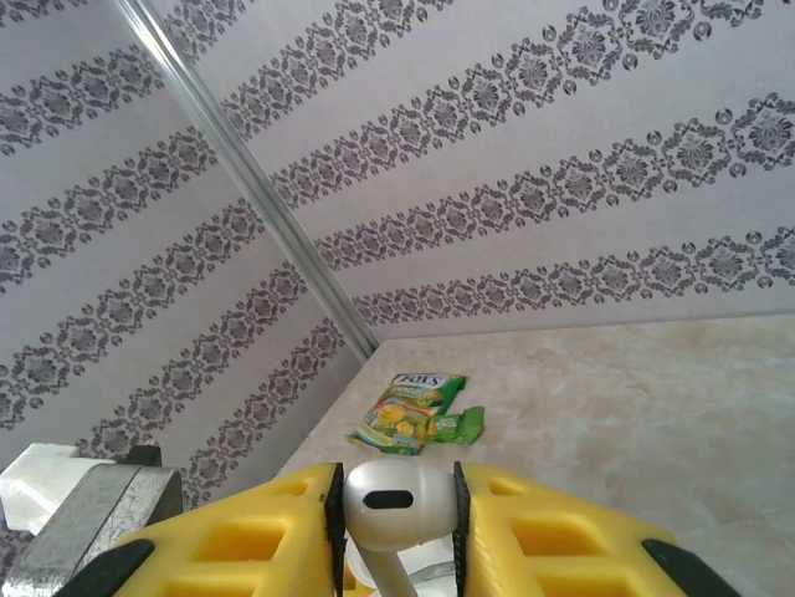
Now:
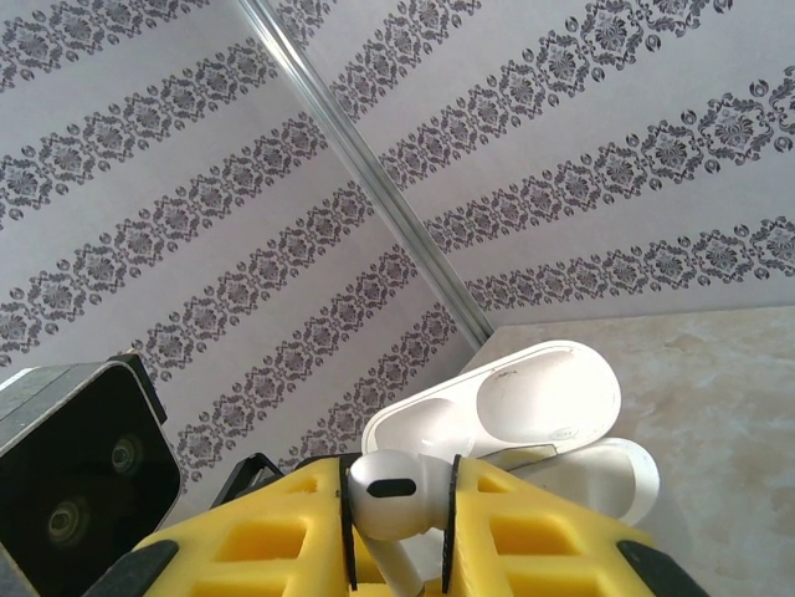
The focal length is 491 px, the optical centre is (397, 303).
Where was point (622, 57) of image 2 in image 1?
[495, 116]
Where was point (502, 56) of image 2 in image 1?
[393, 100]
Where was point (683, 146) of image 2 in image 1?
[542, 193]
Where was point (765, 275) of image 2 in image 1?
[601, 300]
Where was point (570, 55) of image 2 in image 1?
[452, 108]
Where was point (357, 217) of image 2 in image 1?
[247, 234]
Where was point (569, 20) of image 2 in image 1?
[452, 79]
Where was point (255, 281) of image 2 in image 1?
[140, 299]
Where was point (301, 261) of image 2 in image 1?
[189, 278]
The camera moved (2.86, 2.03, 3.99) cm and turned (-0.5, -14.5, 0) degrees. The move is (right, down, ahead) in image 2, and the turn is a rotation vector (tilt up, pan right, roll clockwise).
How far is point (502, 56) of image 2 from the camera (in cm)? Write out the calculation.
In image 1: (393, 100)
Lens distortion: small
Corrected for the turn = (393, 100) rotated by (0.5, 14.5, 0) degrees = (520, 89)
Shift in y = 89 - 56 = 33 px
Pixels from centre = 89 - 303 = -214 px
Depth = (focal length * move down - pixels from centre * move ahead) / shift = (491 * 2.03 - (-214) * 3.99) / 33 = (996.73 - (-853.86)) / 33 = 1850.59 / 33 = 56.1 cm
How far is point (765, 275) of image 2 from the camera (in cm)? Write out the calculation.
In image 1: (601, 300)
Lens distortion: small
Corrected for the turn = (601, 300) rotated by (0.5, 14.5, 0) degrees = (768, 295)
Shift in y = 295 - 275 = 20 px
Pixels from centre = 295 - 303 = -8 px
Depth = (focal length * move down - pixels from centre * move ahead) / shift = (491 * 2.03 - (-8) * 3.99) / 20 = (996.73 - (-31.92)) / 20 = 1028.65 / 20 = 51.4 cm
